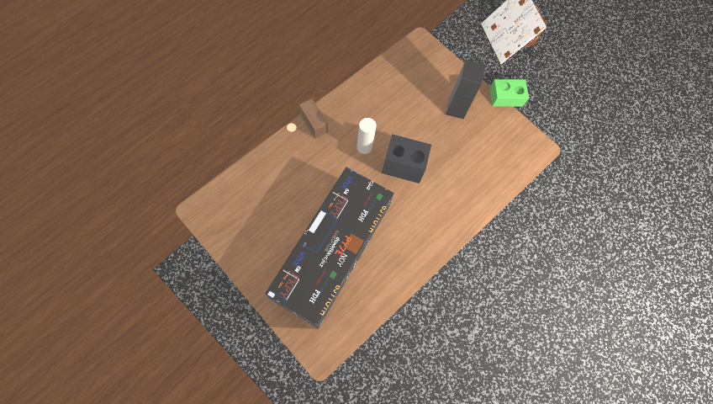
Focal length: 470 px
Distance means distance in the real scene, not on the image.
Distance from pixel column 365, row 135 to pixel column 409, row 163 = 3.6 in
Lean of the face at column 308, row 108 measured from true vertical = 90 deg
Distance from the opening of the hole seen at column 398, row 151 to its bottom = 1.0 in
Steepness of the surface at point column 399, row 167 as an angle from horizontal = 90 deg
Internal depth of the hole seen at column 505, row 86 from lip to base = 0.2 in
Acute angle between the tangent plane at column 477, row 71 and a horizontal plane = 0 deg
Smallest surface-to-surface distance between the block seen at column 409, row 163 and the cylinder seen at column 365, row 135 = 1.2 in
